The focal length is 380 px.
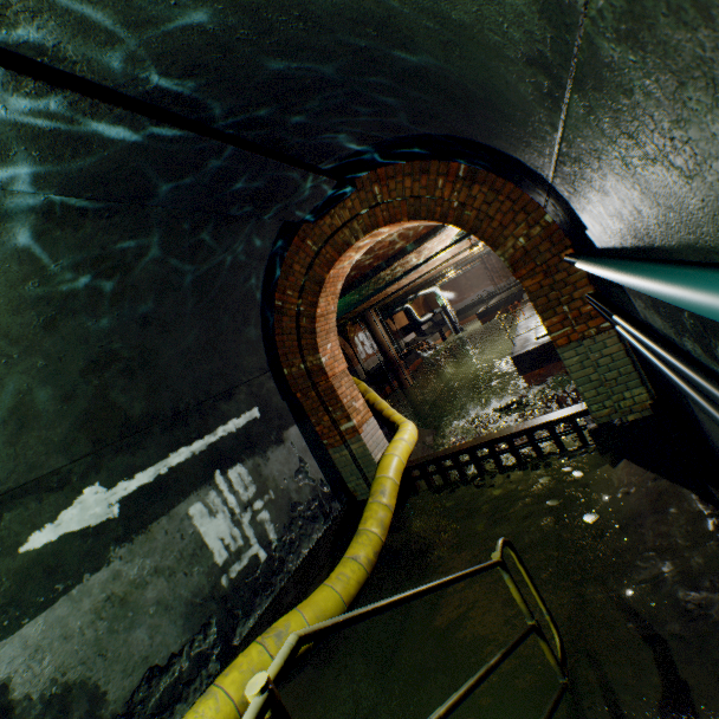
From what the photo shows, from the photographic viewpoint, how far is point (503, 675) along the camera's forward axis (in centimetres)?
303

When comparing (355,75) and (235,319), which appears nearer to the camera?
(355,75)

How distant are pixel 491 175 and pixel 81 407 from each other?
195 inches

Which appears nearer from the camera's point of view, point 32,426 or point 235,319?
point 32,426

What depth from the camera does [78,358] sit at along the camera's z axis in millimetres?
3477

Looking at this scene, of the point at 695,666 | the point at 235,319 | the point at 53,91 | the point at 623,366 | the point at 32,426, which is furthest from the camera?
the point at 235,319

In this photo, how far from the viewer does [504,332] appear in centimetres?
3611

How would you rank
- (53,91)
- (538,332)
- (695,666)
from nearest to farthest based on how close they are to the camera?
(53,91)
(695,666)
(538,332)

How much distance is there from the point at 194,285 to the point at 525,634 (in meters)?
4.45

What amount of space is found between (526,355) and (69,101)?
12.3 m

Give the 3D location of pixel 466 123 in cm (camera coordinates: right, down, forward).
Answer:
(71, -158, 256)

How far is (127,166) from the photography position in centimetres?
260

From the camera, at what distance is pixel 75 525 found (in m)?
3.32

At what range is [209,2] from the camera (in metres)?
1.67

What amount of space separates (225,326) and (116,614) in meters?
3.29

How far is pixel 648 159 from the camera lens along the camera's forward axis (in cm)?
93

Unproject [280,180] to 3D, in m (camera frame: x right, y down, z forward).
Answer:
(-0.80, -1.80, 3.84)

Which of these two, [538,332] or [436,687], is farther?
[538,332]

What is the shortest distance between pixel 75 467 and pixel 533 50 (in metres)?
4.32

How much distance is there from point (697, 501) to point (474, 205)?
361cm

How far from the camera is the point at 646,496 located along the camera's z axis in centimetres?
364

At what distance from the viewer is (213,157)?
2.99 m

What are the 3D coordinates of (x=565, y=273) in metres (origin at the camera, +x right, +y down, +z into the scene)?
(2.36, -0.98, 4.37)
